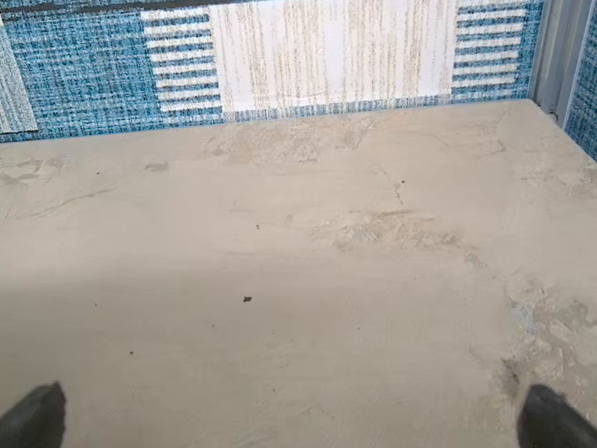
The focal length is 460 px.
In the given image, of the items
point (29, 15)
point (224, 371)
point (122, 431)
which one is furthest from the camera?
point (29, 15)

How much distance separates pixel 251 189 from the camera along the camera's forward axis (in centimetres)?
38.2

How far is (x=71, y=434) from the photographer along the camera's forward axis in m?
0.240

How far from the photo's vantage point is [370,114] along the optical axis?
46.7cm

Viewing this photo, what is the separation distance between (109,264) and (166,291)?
0.054m

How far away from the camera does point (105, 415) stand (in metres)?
0.246

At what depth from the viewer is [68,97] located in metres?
0.494

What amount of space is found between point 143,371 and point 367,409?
120 millimetres

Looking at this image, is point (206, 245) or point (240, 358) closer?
point (240, 358)

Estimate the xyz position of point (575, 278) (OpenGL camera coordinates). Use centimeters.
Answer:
(16.8, -2.9, -29.3)

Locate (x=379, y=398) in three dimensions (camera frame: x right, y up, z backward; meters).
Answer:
(0.039, -0.078, -0.245)

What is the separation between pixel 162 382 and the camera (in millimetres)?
258

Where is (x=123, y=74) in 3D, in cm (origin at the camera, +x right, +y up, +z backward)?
(-19.0, 15.2, -48.3)

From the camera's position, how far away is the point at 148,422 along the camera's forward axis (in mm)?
242

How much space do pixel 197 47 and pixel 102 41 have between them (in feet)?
0.324

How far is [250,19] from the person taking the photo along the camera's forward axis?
0.455m

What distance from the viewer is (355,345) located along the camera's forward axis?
268mm

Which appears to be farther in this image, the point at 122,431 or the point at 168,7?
the point at 168,7

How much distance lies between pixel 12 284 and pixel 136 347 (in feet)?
0.368

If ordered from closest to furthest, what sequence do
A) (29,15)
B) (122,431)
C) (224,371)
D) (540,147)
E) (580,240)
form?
(122,431) < (224,371) < (580,240) < (540,147) < (29,15)

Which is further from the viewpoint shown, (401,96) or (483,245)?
(401,96)

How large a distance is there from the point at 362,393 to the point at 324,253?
0.097 meters

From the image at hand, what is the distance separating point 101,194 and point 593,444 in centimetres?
38.0
